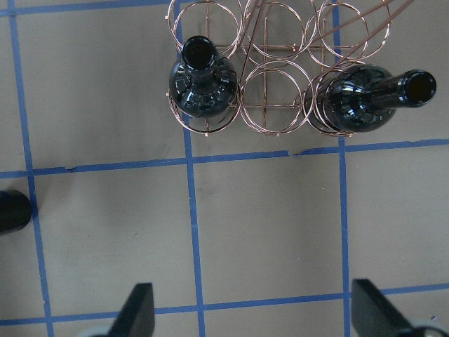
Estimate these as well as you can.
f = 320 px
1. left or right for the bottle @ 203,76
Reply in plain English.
To reach the bottle @ 203,76, the hand has to go left.
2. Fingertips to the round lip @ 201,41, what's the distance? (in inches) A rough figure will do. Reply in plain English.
Right now, the round lip @ 201,41 is 7in from the gripper tips.
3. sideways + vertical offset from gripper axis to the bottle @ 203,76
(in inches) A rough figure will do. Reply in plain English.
The alignment correction needed for the bottle @ 203,76 in the gripper's own frame is 1in to the left and 5in up.
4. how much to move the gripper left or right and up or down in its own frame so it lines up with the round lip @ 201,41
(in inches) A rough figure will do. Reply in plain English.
To center the round lip @ 201,41 on the tool axis, the gripper moves 1in to the left and 6in up.
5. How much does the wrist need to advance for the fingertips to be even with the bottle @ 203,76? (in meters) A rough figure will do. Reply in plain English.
The approach-axis offset between the TCP and the bottle @ 203,76 is 0.12m.
